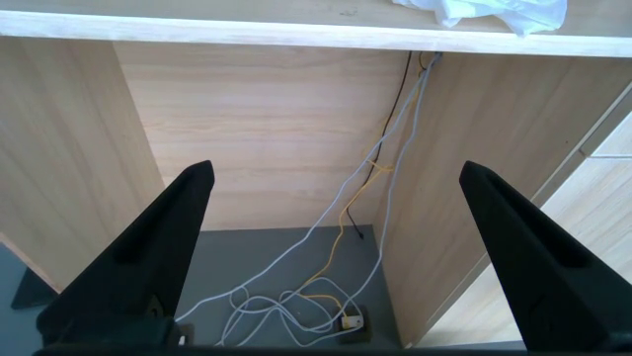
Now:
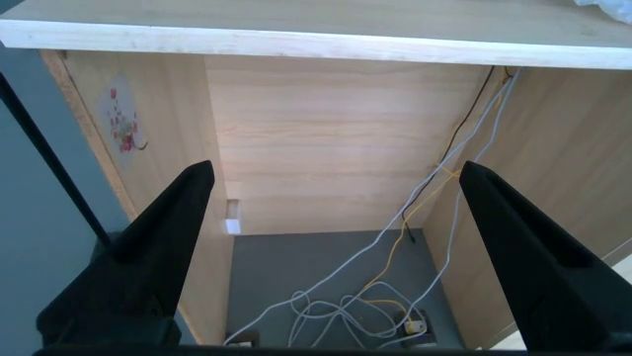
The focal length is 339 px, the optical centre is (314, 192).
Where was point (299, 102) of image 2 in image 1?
[221, 96]
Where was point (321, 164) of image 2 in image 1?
[256, 159]
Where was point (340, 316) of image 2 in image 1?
[276, 311]
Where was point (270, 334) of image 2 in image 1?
[203, 329]
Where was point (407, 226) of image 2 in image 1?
[353, 222]
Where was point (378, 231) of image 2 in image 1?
[327, 228]
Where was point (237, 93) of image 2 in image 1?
[157, 87]
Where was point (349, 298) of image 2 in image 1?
[288, 293]
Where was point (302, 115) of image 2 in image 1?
[227, 109]
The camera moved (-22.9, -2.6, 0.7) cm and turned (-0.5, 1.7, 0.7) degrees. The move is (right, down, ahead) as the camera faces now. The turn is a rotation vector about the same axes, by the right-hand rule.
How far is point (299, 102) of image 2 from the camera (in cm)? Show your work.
Same point in image 1: (221, 96)
Lens distortion: small
With the camera's turn undone = (221, 96) rotated by (0.5, -1.7, -0.7) degrees = (209, 93)
Disparity in x = 209 - 299 = -90 px
Pixels from centre = 209 - 314 = -105 px
Depth = (focal length * move right - pixels from centre * move ahead) / disparity = (339 * (-22.9) - (-105) * 0.7) / (-90) = (-7763.1 - (-73.5)) / (-90) = -7689.6 / (-90) = 85.4 cm
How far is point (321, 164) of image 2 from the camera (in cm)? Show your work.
Same point in image 1: (256, 159)
Lens distortion: small
With the camera's turn undone = (256, 159) rotated by (0.5, -1.7, -0.7) degrees = (245, 157)
Disparity in x = 245 - 321 = -76 px
Pixels from centre = 245 - 314 = -69 px
Depth = (focal length * move right - pixels from centre * move ahead) / disparity = (339 * (-22.9) - (-69) * 0.7) / (-76) = (-7763.1 - (-48.3)) / (-76) = -7714.8 / (-76) = 101.5 cm
